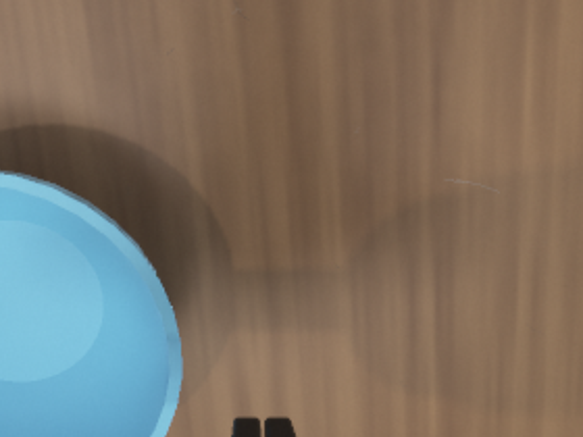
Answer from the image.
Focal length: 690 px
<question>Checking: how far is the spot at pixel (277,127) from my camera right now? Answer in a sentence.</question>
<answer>I'd say 7.2 in.</answer>
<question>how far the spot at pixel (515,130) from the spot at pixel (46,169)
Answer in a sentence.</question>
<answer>I get 4.9 in.</answer>
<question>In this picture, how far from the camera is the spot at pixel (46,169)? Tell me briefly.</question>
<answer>7.0 in from the camera.</answer>
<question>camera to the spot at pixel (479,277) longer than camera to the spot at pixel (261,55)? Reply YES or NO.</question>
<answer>YES</answer>
